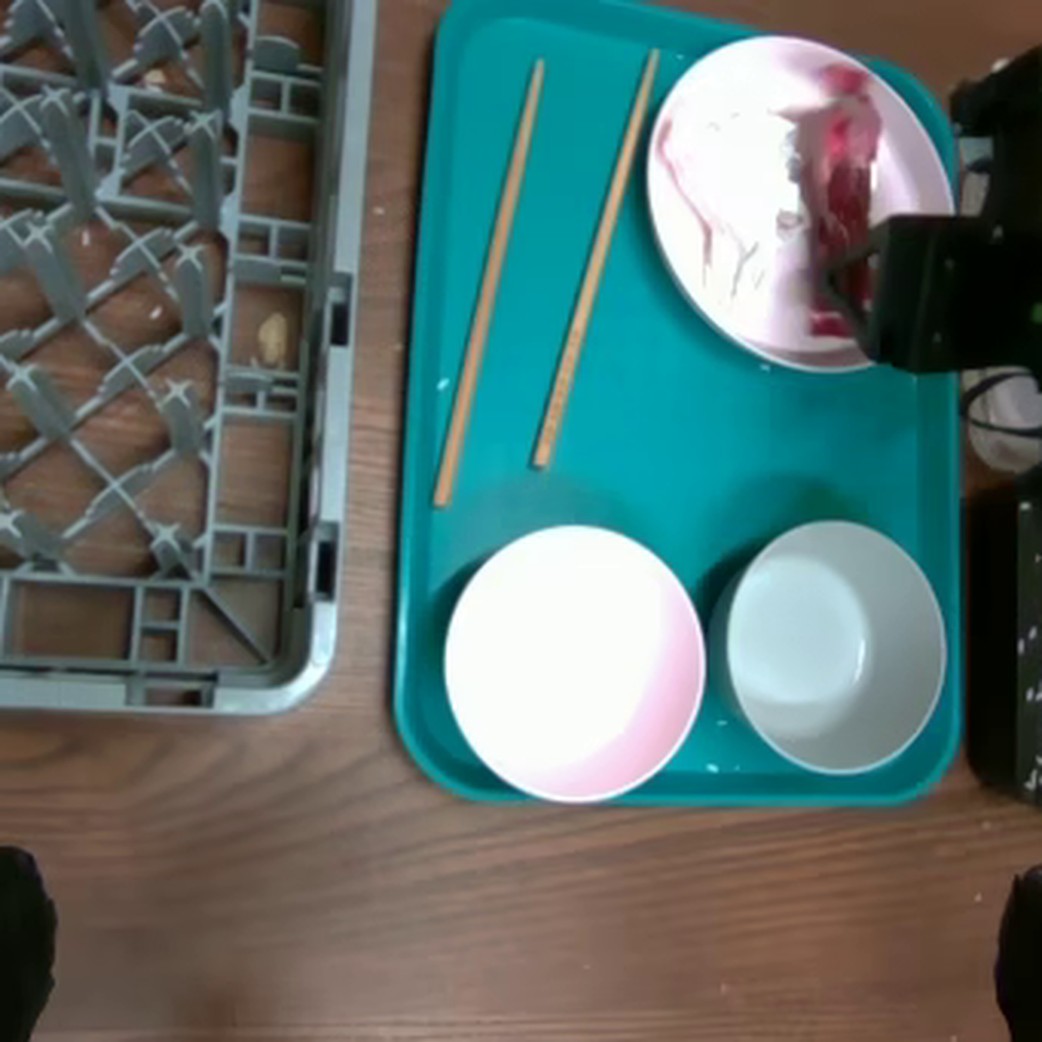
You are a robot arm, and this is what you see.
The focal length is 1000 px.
1. The bowl located at 576,670 width?
About 0.120 m.
2. The bowl located at 576,670 is how far from the camera?
0.463 m, roughly.
